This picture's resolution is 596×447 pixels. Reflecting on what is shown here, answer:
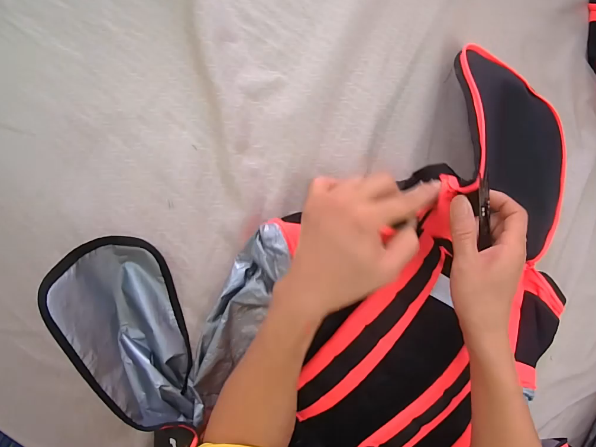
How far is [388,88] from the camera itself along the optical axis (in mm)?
417

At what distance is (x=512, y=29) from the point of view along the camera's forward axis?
1.446ft

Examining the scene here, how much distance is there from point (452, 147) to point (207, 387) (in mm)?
433

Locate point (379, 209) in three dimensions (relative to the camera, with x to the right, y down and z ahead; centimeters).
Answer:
(6.7, -1.2, 29.2)

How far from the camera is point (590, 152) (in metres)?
0.500

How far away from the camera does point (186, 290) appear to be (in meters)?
0.403

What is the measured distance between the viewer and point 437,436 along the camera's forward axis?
1.252 ft

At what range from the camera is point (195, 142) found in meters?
0.389

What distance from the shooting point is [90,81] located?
0.373m

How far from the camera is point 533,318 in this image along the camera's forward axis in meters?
0.451

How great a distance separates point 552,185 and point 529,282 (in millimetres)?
158

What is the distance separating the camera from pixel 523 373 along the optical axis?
42.1cm

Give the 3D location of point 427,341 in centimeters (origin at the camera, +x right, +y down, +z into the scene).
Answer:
(15.0, 14.4, 39.6)

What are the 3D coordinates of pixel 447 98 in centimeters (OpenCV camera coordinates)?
(19.5, -16.9, 43.3)
